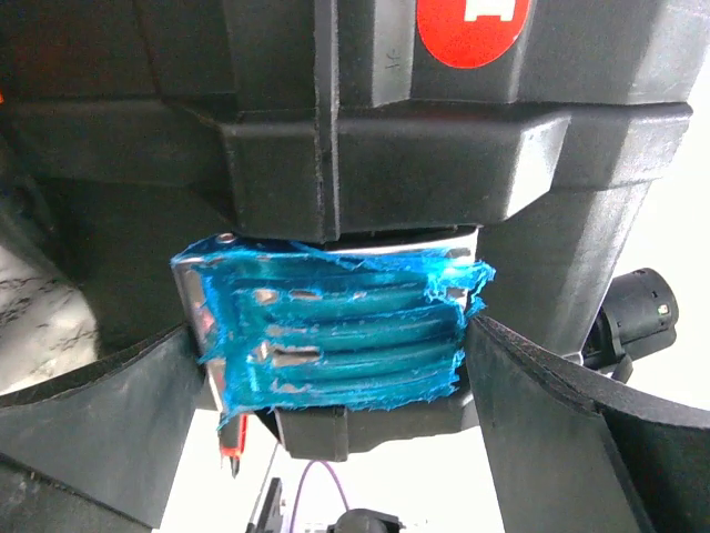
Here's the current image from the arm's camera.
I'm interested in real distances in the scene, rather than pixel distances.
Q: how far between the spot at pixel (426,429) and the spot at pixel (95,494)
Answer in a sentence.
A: The real-world distance between the spot at pixel (426,429) and the spot at pixel (95,494) is approximately 11.9 centimetres.
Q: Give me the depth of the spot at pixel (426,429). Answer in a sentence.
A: As far as I can tell, the spot at pixel (426,429) is 17.0 centimetres from the camera.
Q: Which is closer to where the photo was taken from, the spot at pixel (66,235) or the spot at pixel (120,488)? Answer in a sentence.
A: Looking at the spot at pixel (66,235) and the spot at pixel (120,488), the camera sits closer to the spot at pixel (120,488).
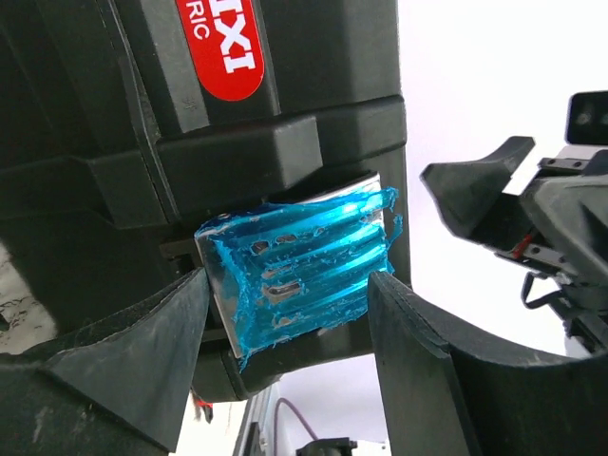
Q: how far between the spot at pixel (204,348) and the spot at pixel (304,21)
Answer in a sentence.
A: The real-world distance between the spot at pixel (204,348) and the spot at pixel (304,21) is approximately 15.4 centimetres.
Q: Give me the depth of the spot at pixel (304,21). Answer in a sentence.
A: As far as I can tell, the spot at pixel (304,21) is 13.9 centimetres from the camera.
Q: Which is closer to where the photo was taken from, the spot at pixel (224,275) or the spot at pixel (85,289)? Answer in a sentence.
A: Looking at the spot at pixel (224,275) and the spot at pixel (85,289), the camera sits closer to the spot at pixel (224,275).
